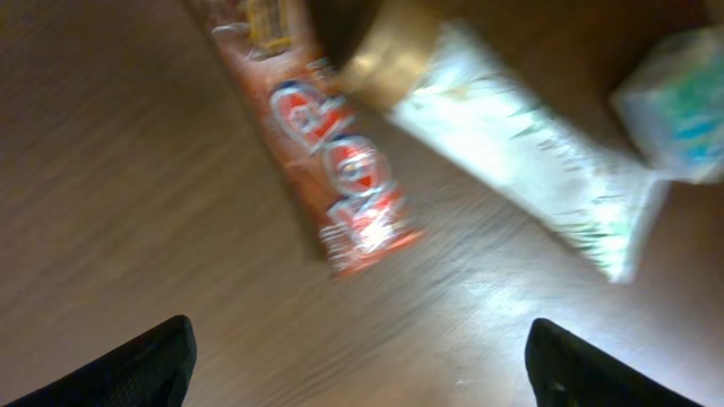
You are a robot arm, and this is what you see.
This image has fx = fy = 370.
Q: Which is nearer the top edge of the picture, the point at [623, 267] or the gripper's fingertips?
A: the point at [623, 267]
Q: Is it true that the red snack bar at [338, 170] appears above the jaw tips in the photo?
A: yes
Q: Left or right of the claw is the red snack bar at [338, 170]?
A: left
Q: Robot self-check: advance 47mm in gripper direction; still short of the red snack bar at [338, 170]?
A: yes
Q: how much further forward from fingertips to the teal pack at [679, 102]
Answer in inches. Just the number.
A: 5.5
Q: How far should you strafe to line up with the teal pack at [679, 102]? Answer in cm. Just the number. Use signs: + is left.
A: -17.9
